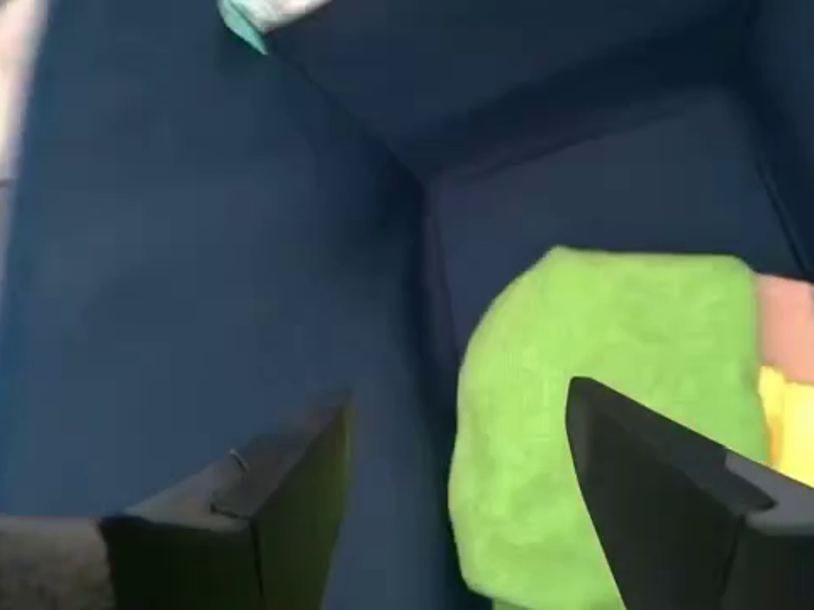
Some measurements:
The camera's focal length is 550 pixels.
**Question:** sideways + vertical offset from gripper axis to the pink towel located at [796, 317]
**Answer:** Go 0.172 metres right and 0.038 metres down.

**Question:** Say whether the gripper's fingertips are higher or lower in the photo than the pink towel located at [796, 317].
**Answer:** The gripper's fingertips are lower in the photo.

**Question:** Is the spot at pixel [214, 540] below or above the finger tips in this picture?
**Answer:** In the picture, the spot at pixel [214, 540] is below the finger tips.

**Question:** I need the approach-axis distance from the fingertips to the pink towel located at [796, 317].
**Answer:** 0.151 metres ahead.

